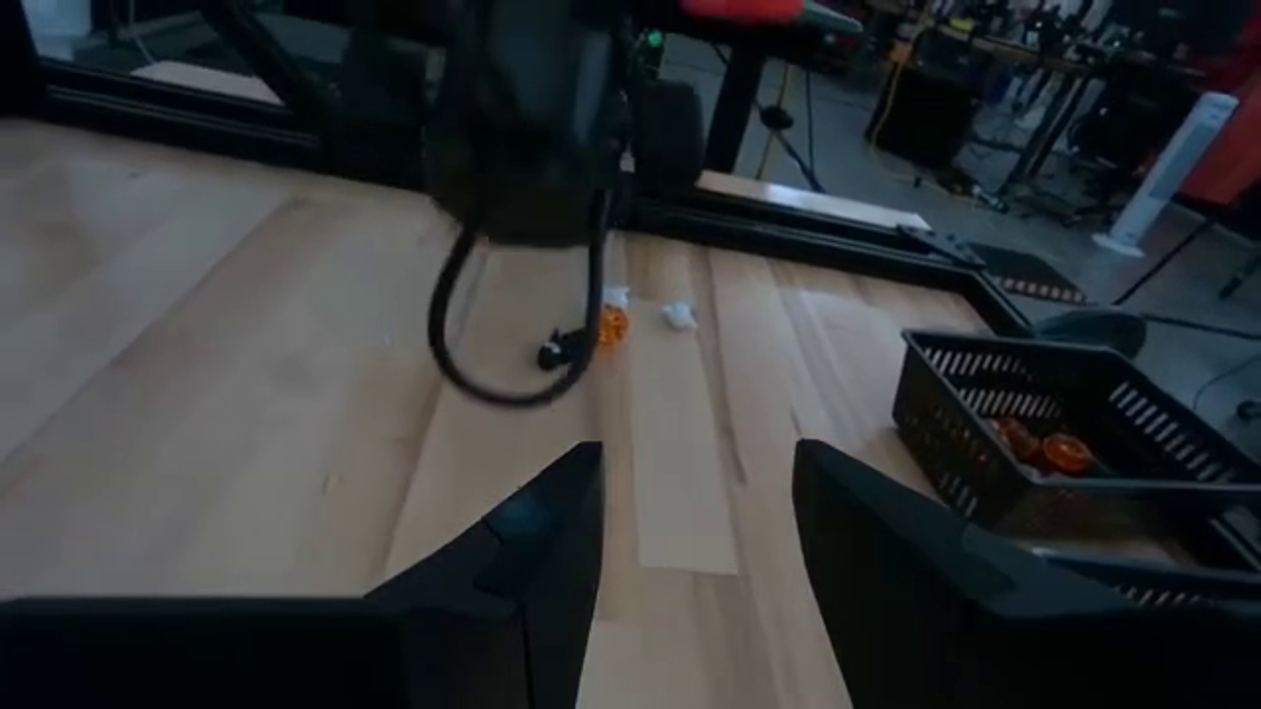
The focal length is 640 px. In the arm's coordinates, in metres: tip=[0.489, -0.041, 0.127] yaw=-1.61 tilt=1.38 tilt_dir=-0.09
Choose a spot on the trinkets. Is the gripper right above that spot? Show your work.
Trinkets: pixel (611, 325)
Spot straight below the gripper: below the image
Offset right in the image ≈ 0.000 m
Offset up in the image ≈ 0.239 m
Image right, in the arm's axes = (cos(yaw), sin(yaw)) = (cos(-1.61), sin(-1.61)) = (-0.039, -0.999)
Image up, in the arm's axes = (-sin(yaw), cos(yaw)) = (0.999, -0.039)
Move = offset right * image right + offset up * image up = 0.000 * (-0.039, -0.999) + 0.239 * (0.999, -0.039) = (0.239, -0.009) m
Target = tip + move = (0.489, -0.041) + (0.239, -0.009) = (0.728, -0.050) m
Distance to move = sqrt(0.239^2 + (-0.009)^2) = 0.239 m
Lined up (within 0.02 m)? 0.239 >= 0.02, so no
